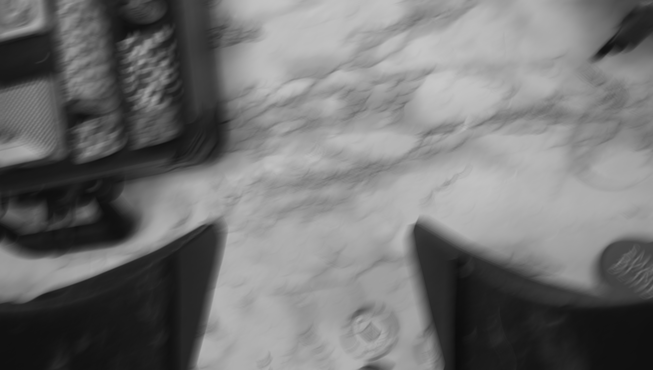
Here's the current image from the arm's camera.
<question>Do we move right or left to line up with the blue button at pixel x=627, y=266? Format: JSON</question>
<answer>{"estimate": "right"}</answer>
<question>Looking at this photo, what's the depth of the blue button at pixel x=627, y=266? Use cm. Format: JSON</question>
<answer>{"estimate_cm": 24}</answer>
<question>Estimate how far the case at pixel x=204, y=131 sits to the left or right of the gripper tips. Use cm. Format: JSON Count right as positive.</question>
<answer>{"right_cm": -9}</answer>
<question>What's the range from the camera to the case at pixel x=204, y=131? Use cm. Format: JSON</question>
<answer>{"estimate_cm": 25}</answer>
